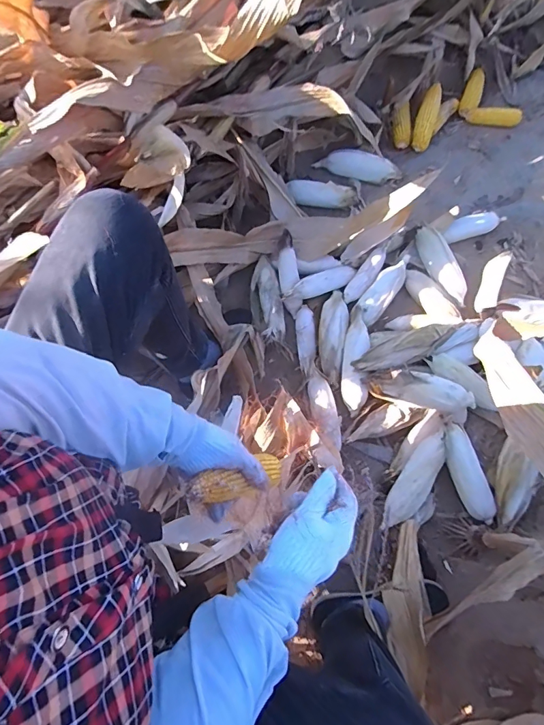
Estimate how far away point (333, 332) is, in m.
0.923
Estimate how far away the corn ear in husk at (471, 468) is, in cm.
84.7
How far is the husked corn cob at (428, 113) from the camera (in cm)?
114.6
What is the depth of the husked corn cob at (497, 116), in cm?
119.5
